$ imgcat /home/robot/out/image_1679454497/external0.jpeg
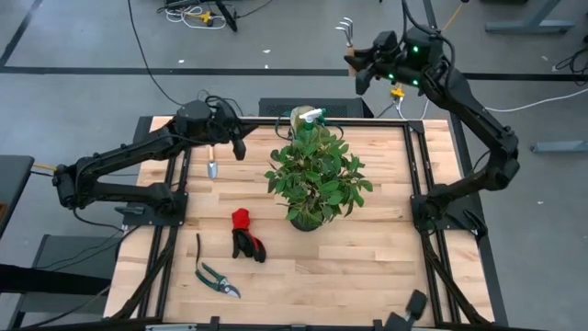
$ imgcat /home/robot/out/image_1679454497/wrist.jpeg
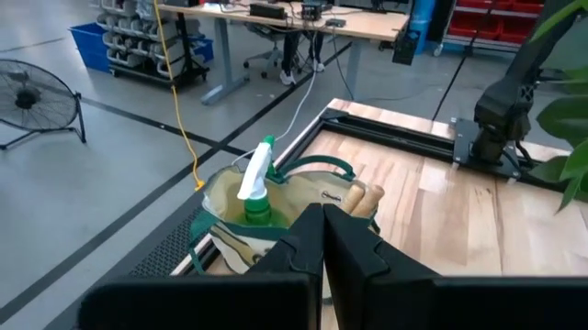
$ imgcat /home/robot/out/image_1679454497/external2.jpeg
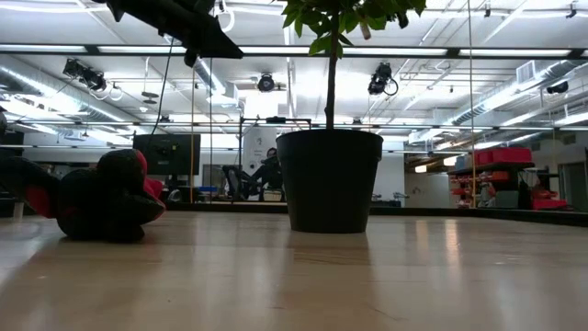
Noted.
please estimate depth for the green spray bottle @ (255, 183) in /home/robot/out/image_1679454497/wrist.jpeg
0.35m
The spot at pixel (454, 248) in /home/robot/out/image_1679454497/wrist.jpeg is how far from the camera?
0.47m
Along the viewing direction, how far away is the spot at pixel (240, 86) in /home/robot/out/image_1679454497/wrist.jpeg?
2.99m
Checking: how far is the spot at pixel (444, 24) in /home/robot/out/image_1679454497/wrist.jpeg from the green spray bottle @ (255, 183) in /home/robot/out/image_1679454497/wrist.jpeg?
4.32m
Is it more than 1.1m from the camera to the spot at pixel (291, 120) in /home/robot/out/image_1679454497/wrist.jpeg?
yep
